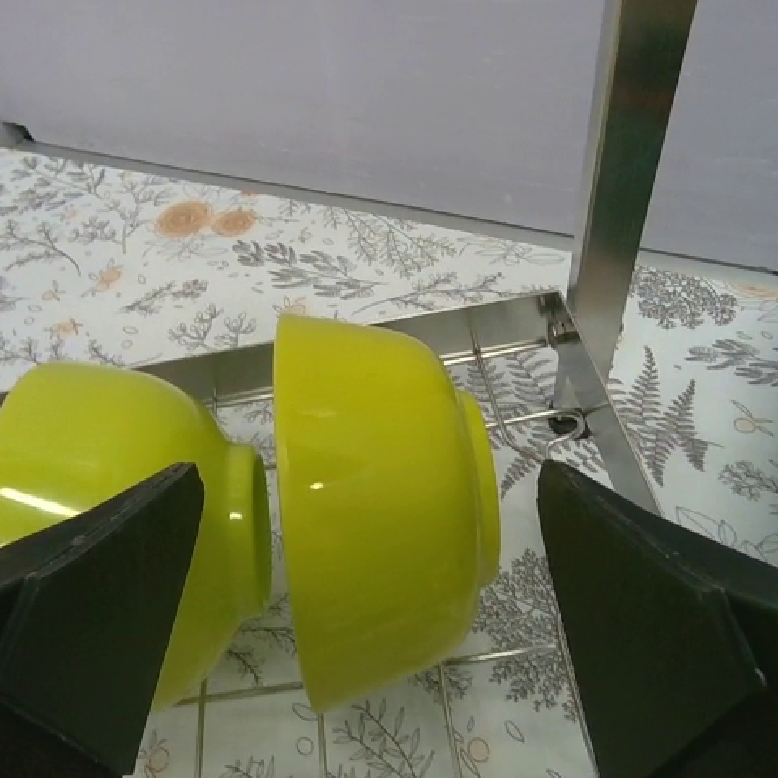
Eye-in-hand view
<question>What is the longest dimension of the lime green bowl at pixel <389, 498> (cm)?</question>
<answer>9.1 centimeters</answer>
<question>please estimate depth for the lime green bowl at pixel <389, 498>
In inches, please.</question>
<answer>5.6 inches</answer>
